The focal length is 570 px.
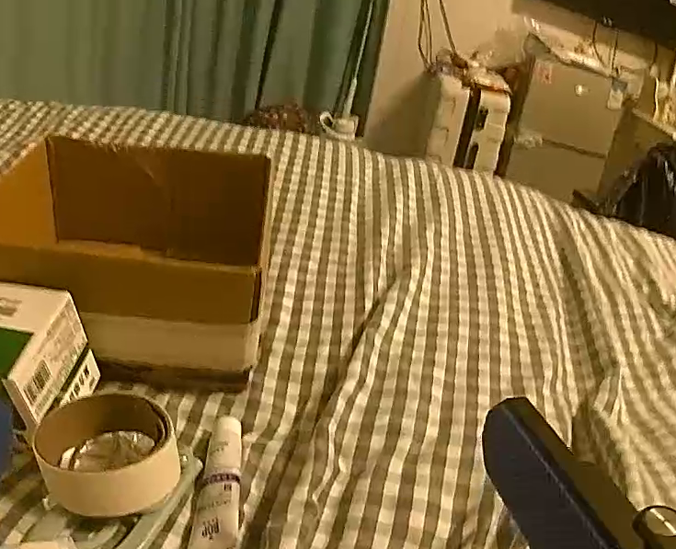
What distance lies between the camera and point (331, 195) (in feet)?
2.174

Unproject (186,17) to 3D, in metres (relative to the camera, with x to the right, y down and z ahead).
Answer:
(-0.627, -1.101, 2.190)

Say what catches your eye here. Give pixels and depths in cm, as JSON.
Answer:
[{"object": "small tube", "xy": [218, 483], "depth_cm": 31.5}, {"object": "bed", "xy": [436, 444], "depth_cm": 37.1}]

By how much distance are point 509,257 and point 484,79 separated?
147.3 cm

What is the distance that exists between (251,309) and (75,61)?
60.01 inches

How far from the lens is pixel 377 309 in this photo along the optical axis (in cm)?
48.8

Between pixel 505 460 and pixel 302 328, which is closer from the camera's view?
pixel 505 460

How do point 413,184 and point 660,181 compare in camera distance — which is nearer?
point 413,184

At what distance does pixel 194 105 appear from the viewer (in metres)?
2.428

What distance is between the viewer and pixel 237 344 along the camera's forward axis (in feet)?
1.230

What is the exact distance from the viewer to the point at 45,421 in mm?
291

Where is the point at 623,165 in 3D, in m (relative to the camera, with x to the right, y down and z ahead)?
(1.144, -0.400, 2.026)

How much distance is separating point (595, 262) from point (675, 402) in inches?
10.03

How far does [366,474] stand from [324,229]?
314 mm

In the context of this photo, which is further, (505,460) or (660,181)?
(660,181)

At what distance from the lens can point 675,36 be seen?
1962 millimetres

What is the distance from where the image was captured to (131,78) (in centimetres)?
199.3

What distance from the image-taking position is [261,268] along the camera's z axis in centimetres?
35.1
